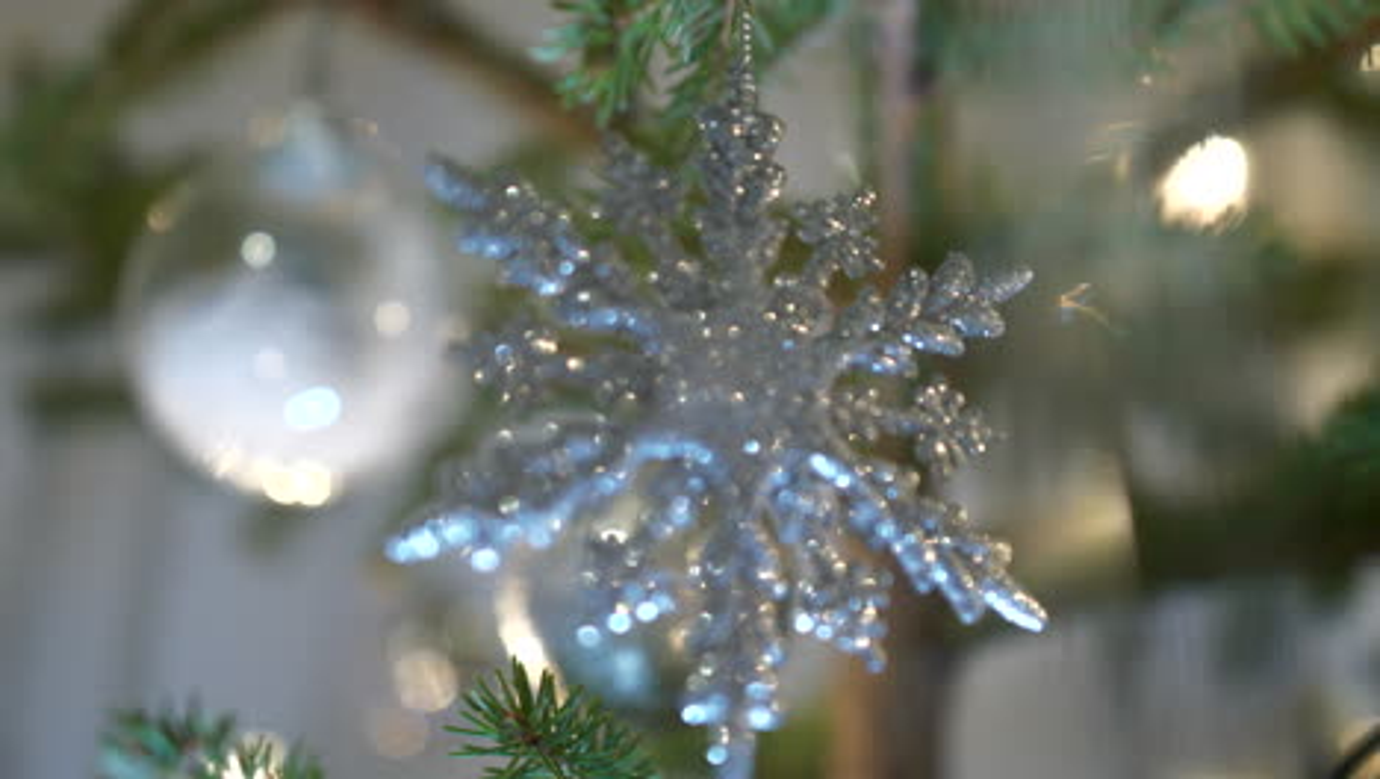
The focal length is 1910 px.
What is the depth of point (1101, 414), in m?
0.292
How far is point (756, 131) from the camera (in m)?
0.246
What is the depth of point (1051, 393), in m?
0.287
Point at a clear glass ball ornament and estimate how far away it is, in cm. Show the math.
Location: (293, 314)
Edge pixels: (281, 503), (308, 104)
Size in pixels = √((308 − 281)² + (503 − 104)²) = 400 px
Physical size ≈ 8.2 cm
Distance = focal length × physical size / size in pixels = 1910 × 8.2 / 400 = 39.2 cm
